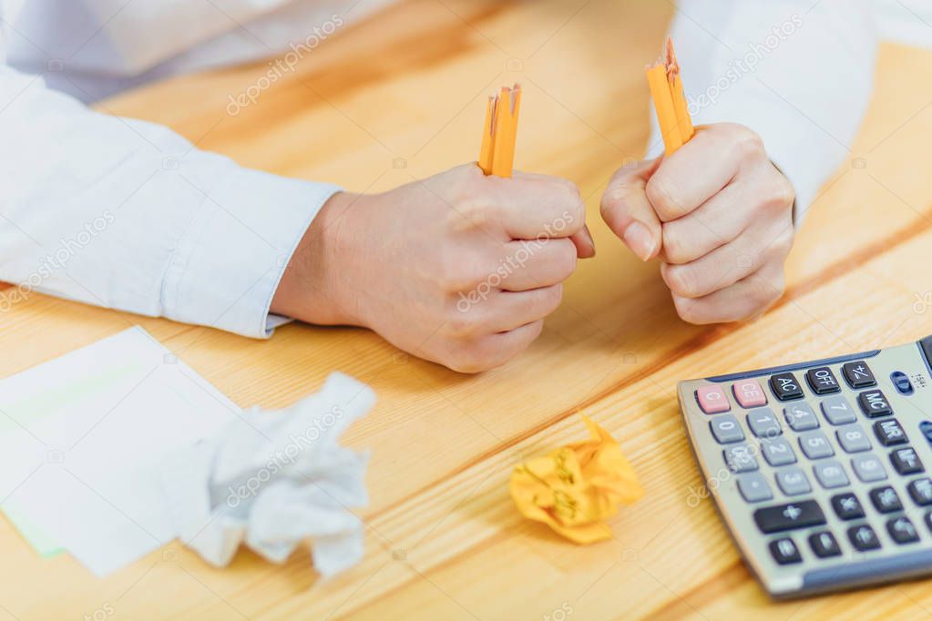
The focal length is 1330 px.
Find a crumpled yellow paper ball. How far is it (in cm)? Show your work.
Location: (577, 486)
Edge pixels: (517, 504), (633, 468)
Size in pixels = √((633 − 517)² + (504 − 468)²) = 121 px
Physical size ≈ 5.5 cm
Distance = focal length × physical size ÷ size in pixels = 1330 × 5.5 ÷ 121 = 60.5 cm
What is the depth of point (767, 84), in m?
0.80
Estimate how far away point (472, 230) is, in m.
0.68
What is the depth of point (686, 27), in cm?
87.9
